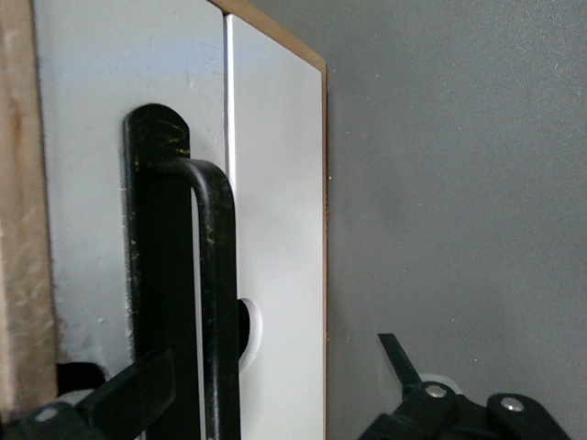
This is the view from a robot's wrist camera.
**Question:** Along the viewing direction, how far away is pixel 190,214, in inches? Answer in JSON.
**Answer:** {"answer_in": 5.9}

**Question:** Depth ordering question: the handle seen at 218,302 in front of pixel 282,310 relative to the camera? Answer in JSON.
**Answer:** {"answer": true}

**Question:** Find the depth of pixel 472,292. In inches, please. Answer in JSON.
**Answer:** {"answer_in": 9.2}

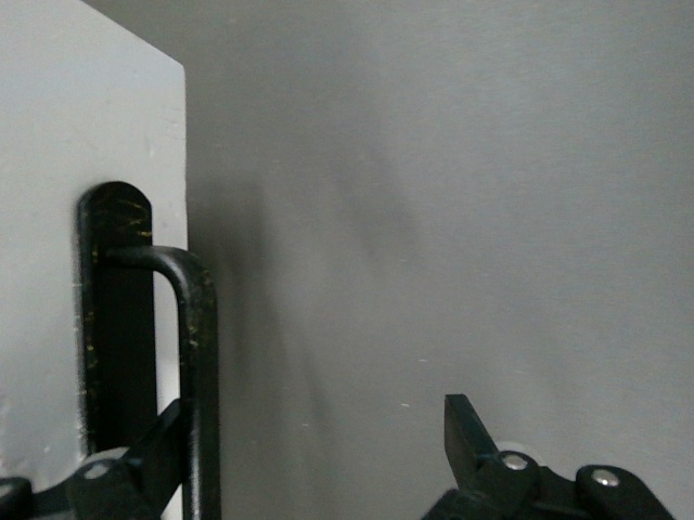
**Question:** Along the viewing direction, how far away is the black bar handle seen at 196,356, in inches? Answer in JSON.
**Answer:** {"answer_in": 5.1}

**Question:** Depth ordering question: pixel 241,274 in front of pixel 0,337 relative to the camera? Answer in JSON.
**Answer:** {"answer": false}

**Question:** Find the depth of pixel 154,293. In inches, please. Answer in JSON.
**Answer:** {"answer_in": 6.6}

